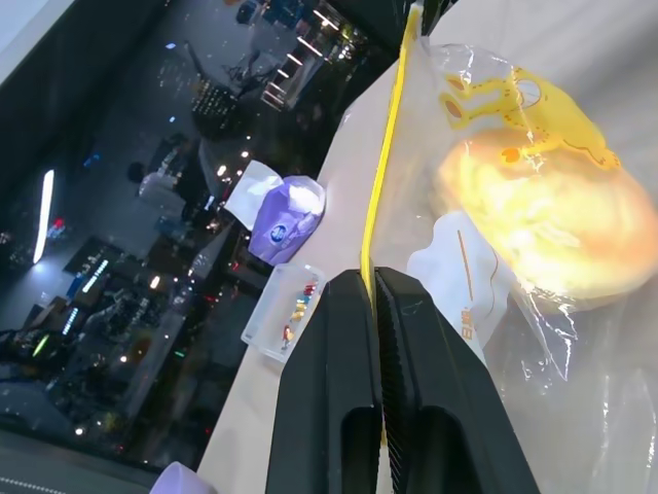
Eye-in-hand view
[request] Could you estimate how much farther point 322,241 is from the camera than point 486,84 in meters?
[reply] 0.361
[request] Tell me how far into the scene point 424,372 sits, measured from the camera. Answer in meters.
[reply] 0.064
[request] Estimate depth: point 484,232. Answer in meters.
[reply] 0.166
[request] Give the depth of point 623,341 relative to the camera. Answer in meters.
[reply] 0.166
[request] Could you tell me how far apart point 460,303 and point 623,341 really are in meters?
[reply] 0.078
